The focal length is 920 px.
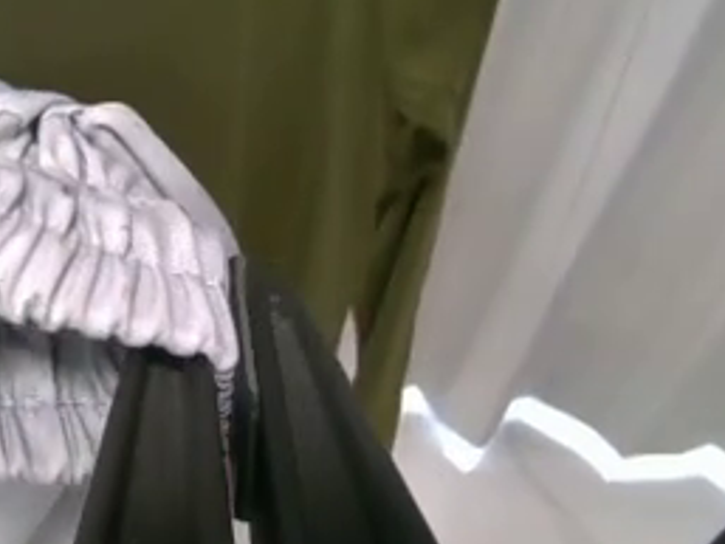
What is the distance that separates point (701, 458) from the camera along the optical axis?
1433mm

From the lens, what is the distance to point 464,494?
133.3 cm

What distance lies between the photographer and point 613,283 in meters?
1.20

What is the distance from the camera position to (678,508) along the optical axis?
4.626ft

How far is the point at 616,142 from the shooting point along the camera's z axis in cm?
105.0

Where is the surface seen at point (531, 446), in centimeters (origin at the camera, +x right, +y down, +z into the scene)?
(23.9, 25.9, 142.3)

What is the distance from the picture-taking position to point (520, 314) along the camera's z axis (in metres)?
1.21

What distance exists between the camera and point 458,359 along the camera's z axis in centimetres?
128.9

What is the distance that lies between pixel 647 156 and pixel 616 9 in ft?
0.60

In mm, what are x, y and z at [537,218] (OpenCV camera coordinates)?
(191, -60, 1122)

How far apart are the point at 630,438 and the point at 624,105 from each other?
575mm

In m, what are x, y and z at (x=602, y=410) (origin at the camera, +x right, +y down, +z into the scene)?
(0.322, 0.194, 1.370)

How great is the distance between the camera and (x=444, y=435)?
138.3 centimetres

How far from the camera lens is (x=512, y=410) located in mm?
1373
